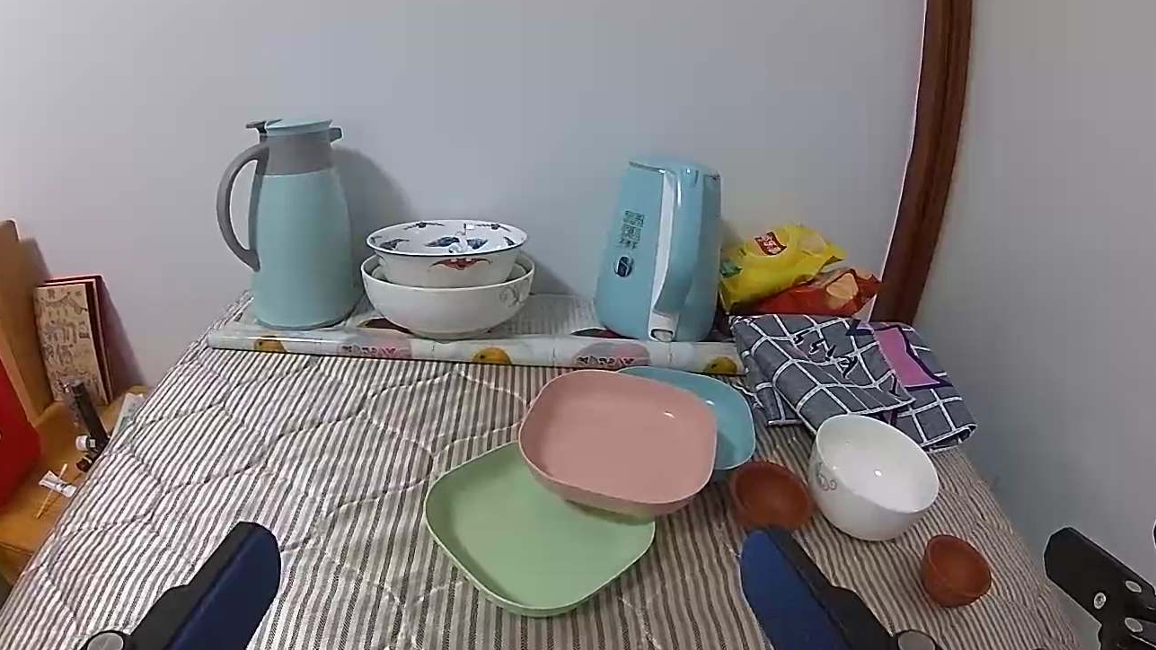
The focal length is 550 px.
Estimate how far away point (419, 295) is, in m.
0.536
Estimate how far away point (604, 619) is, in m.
0.326
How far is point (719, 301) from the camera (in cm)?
64.0
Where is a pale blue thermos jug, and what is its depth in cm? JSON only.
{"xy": [298, 225], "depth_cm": 56.0}
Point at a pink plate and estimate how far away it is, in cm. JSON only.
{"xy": [622, 444], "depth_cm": 42.4}
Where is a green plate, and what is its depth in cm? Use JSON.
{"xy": [533, 550], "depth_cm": 37.1}
